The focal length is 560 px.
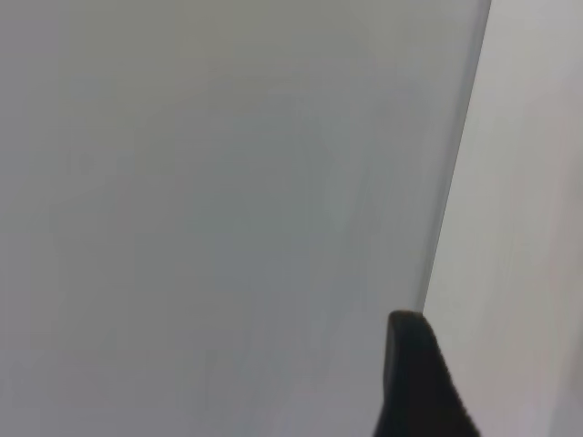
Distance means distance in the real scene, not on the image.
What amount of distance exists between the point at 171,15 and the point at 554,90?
41.4 centimetres

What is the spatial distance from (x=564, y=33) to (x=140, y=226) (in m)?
0.51

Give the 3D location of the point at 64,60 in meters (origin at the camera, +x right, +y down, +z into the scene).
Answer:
(-0.215, -0.152, 0.519)

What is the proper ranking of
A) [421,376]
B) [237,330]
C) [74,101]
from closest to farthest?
[421,376], [74,101], [237,330]

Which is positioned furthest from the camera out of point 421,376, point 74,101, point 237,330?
point 237,330

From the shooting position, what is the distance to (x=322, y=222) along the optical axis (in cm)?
66.5

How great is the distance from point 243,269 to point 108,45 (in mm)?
268

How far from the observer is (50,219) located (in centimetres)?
54.1

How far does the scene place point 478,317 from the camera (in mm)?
644

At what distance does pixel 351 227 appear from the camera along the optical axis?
68.4cm

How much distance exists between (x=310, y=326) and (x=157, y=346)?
18.6 centimetres

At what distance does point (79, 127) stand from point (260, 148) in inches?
7.21

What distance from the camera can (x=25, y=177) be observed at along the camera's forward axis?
52.6 centimetres

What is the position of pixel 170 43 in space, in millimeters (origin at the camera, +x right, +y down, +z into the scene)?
(-125, -179, 552)

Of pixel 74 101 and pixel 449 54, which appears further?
pixel 449 54

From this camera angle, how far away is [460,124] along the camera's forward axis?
0.72 meters

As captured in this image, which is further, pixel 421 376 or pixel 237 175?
pixel 237 175

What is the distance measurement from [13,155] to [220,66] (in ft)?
0.71

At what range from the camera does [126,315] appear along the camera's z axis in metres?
0.59

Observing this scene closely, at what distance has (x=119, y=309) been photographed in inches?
22.99

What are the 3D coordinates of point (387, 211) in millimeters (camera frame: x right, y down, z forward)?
(113, -17, 703)

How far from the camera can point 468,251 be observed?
2.216ft
